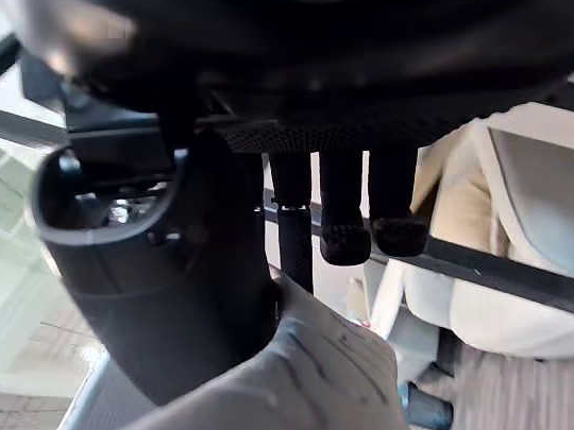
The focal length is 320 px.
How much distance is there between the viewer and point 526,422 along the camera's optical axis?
38.96 inches

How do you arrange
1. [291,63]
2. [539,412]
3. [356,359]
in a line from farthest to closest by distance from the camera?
[539,412] > [356,359] > [291,63]

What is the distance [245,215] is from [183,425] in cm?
3.6

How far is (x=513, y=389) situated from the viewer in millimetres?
1120

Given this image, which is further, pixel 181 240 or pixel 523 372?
pixel 523 372

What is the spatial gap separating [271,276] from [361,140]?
3.7 centimetres

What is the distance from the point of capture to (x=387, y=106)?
0.166 ft

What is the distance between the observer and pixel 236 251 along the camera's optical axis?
61 millimetres

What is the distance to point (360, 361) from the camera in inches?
2.75

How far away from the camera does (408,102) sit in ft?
0.17

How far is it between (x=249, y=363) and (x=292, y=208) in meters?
0.09

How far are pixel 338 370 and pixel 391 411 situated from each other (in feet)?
0.07

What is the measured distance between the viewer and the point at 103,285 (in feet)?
0.16

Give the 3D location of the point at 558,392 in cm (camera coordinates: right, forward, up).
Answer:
(84.1, 90.5, -54.9)

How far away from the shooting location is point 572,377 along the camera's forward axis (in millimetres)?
876

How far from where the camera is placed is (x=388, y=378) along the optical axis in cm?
7.9

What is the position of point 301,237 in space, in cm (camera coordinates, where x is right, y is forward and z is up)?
(0.7, 14.3, -1.0)

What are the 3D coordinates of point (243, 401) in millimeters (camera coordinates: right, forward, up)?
(-6, 47, -28)

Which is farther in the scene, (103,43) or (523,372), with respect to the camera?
(523,372)

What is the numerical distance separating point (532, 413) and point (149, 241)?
141.9 centimetres

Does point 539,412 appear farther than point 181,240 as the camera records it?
Yes

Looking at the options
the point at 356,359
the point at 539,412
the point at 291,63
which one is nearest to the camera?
the point at 291,63

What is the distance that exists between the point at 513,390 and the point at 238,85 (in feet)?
5.00
